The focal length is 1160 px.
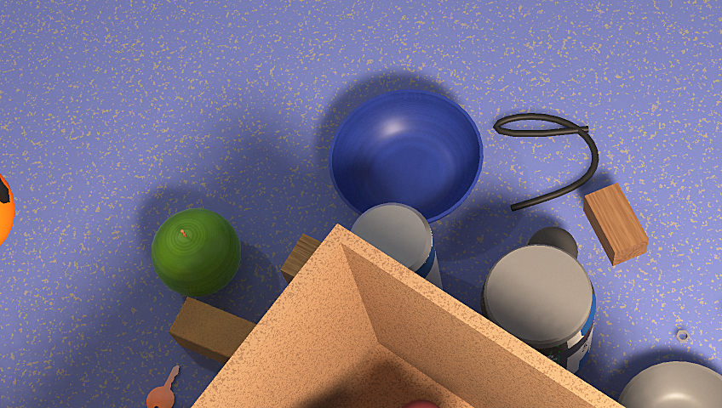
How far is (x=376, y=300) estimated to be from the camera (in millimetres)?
867

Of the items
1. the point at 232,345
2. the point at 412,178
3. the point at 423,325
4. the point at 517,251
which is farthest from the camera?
the point at 412,178

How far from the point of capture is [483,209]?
3.392 feet

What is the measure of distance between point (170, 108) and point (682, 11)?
49.9 cm

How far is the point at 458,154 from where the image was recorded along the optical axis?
104.8cm

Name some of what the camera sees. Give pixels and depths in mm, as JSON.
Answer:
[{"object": "block", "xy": [615, 223], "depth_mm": 979}, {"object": "jar", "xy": [542, 303], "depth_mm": 871}, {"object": "box", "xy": [209, 330], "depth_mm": 980}]

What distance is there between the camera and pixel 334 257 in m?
0.802

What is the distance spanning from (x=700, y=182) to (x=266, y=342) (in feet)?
1.468

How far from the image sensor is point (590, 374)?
3.137 ft

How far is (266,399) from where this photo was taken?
0.836 m

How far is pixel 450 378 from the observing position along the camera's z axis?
0.922 metres

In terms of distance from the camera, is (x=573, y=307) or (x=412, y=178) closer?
(x=573, y=307)

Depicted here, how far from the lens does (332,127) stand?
1.092 meters

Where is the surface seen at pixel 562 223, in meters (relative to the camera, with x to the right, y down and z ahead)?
(0.177, 0.017, 1.018)

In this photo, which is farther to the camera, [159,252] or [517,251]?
[159,252]

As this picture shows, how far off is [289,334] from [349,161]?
0.917ft

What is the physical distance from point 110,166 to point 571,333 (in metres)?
0.486

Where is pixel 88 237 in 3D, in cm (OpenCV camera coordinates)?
(-25.4, 3.1, 107.6)
